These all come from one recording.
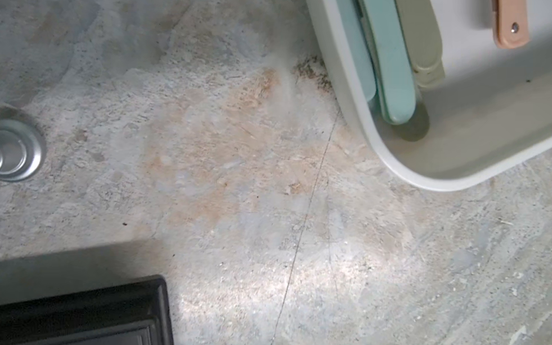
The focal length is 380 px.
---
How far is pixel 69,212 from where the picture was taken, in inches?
Approximately 8.4 inches.
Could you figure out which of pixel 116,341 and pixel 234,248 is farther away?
Pixel 234,248, it's more distant.
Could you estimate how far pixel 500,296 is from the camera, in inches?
Its depth is about 10.7 inches.
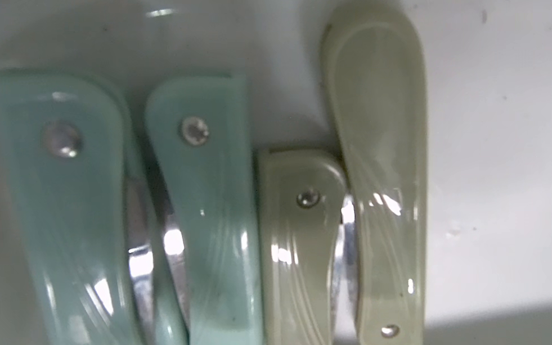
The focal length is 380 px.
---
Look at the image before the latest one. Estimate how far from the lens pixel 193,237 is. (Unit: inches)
8.9 inches, roughly.
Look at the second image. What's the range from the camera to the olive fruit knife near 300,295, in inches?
I'd estimate 4.2 inches.
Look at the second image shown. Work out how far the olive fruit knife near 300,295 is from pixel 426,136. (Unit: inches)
~2.1 inches
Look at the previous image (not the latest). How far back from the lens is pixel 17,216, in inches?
The depth is 8.3 inches.
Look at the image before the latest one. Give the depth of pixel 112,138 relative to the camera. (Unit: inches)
About 8.3 inches from the camera.
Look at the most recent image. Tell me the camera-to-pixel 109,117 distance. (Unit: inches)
Pixel 109,117 sits about 3.1 inches away.
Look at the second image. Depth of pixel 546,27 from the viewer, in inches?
Maybe 3.4 inches.
